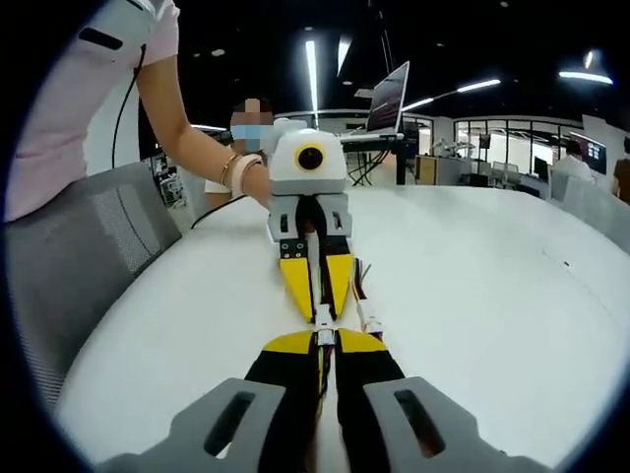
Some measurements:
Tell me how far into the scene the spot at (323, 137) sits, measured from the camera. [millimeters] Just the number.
175
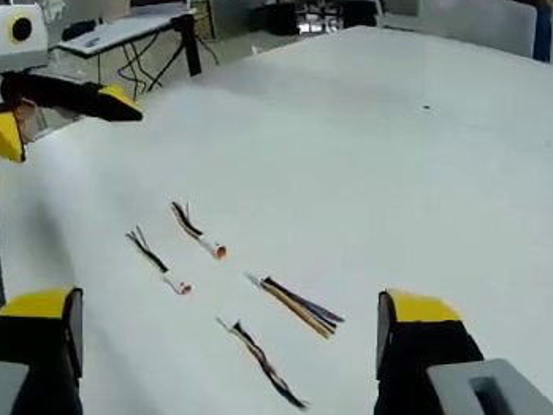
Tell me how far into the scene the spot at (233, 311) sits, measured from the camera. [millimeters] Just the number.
238
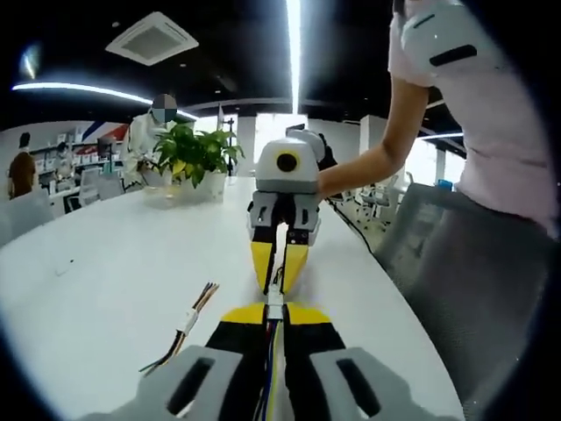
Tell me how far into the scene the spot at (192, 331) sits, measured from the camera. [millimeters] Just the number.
149
